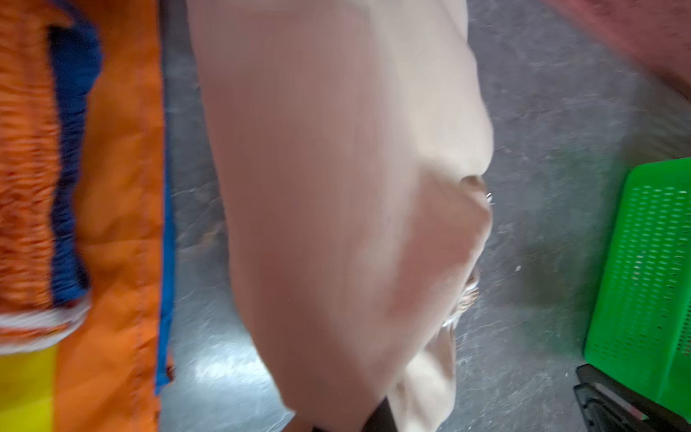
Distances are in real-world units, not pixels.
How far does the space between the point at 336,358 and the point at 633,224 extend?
1.695ft

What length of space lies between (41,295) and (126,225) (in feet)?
0.161

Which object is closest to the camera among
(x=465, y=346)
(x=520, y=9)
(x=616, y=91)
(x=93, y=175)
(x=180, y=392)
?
(x=93, y=175)

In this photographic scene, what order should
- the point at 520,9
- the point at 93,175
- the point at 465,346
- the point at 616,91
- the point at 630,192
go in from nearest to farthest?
the point at 93,175 < the point at 520,9 < the point at 465,346 < the point at 616,91 < the point at 630,192

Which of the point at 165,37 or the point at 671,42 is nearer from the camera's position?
the point at 165,37

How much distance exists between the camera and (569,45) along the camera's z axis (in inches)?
12.53

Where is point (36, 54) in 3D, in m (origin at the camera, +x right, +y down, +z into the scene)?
(-0.129, -0.063, 0.118)

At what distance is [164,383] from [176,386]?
0.020 metres

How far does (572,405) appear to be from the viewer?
0.466 metres

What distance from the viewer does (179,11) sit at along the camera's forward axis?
0.177m

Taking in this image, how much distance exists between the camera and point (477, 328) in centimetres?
34.0

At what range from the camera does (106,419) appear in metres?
0.182

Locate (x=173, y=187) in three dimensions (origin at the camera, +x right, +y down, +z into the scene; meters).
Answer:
(-0.116, -0.018, 0.192)

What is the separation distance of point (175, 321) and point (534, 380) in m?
0.468

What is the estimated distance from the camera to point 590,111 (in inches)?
13.96

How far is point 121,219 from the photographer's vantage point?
0.580 ft

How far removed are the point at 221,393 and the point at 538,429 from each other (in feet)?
1.566

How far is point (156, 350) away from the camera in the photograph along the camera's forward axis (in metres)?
0.194

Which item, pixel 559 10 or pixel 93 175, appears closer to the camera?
pixel 93 175

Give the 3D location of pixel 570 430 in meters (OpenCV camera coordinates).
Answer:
(0.381, 0.337, 0.476)

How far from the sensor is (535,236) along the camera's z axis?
0.354 m

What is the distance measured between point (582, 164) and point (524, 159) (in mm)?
119

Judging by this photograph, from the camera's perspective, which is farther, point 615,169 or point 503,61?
point 615,169
